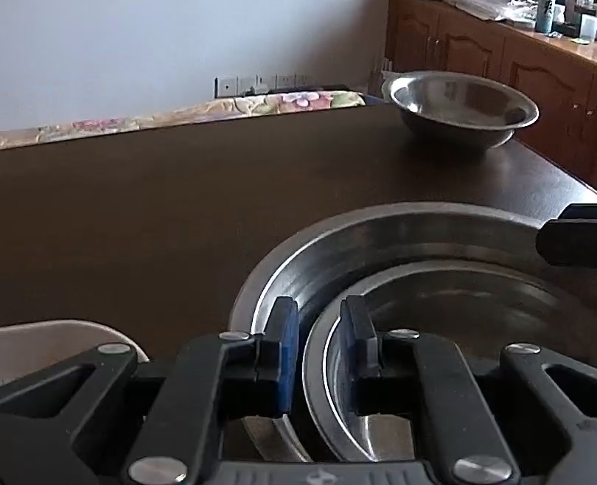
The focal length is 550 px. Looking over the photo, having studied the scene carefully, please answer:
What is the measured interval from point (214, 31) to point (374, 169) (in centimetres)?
173.9

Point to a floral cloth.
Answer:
(98,126)

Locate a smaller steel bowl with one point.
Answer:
(503, 315)

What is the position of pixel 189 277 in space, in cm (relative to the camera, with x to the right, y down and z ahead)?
(-5.7, 1.9, 28.4)

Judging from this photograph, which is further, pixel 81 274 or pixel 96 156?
pixel 96 156

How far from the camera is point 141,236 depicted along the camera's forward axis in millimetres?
311

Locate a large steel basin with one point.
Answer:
[393,241]

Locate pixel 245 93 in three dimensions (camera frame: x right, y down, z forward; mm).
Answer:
(-210, -581, 2100)

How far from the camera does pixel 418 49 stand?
1.945 metres

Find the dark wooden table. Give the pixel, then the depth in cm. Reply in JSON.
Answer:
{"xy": [60, 216], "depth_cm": 32.5}

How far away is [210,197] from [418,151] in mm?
172

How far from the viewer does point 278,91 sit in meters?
2.136

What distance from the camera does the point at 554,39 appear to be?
54.94 inches

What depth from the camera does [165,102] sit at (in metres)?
2.013

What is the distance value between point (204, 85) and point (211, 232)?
1.835 metres

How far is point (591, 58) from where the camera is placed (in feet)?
4.033

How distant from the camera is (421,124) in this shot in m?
0.413

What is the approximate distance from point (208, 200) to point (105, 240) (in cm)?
7.4

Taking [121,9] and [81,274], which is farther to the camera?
[121,9]

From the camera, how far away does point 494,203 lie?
14.09 inches

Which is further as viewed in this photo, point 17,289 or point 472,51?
point 472,51
